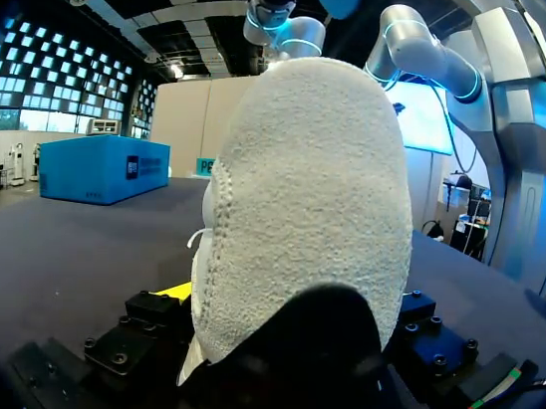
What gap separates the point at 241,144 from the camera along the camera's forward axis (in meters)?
0.069

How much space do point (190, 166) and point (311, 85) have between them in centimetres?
256.3

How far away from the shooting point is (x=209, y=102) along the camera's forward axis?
2.246 metres

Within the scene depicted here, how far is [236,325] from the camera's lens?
0.061 meters

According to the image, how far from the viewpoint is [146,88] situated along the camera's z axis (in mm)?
5581

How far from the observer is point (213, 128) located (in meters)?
2.296

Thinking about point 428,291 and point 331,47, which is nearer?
point 428,291

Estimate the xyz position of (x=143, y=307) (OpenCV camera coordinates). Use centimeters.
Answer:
(-5.8, 4.6, 7.3)

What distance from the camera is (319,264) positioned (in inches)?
2.36

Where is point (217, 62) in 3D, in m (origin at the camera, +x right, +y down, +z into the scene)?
(-1.799, -4.481, 5.386)

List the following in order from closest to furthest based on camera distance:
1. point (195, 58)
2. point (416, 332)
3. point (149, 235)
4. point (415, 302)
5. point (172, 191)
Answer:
point (416, 332)
point (415, 302)
point (149, 235)
point (172, 191)
point (195, 58)

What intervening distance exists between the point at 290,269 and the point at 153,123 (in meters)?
2.948

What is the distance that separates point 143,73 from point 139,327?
27.388ft

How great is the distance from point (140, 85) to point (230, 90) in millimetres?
5917

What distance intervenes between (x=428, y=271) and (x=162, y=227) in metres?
0.358

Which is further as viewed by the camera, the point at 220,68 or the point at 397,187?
the point at 220,68

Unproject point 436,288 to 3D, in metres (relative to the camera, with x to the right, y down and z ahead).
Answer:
(0.166, 0.086, 0.154)

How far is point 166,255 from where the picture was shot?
0.196m

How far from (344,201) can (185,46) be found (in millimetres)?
7284

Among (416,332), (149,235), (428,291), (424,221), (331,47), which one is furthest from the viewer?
(331,47)

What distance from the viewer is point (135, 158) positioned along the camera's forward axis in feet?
1.390

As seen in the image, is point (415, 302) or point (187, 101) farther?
point (187, 101)

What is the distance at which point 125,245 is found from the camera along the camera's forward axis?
0.639 feet
